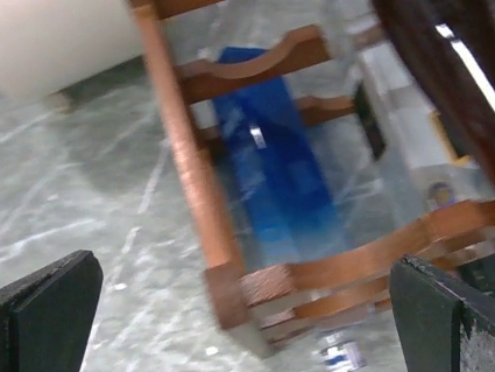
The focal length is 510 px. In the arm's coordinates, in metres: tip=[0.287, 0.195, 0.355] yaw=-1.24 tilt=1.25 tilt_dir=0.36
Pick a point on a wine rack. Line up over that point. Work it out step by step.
Wine rack: pixel (273, 301)
Going straight down, the gripper lands at: (267, 317)
Error right in the picture ≈ 0.002 m
Error up in the picture ≈ 0.007 m
Picture right, in the arm's axes = (cos(yaw), sin(yaw)) = (cos(-1.24), sin(-1.24)) = (0.325, -0.946)
Picture up, in the arm's axes = (-sin(yaw), cos(yaw)) = (0.946, 0.325)
Move = error right * picture right + error up * picture up = 0.002 * (0.325, -0.946) + 0.007 * (0.946, 0.325) = (0.007, 0.000) m
New position = tip + move = (0.287, 0.195) + (0.007, 0.000) = (0.294, 0.195) m
Distance to move = sqrt(0.007^2 + 0.000^2) = 0.007 m
Lined up already (within 0.02 m)? 0.007 < 0.02, so yes
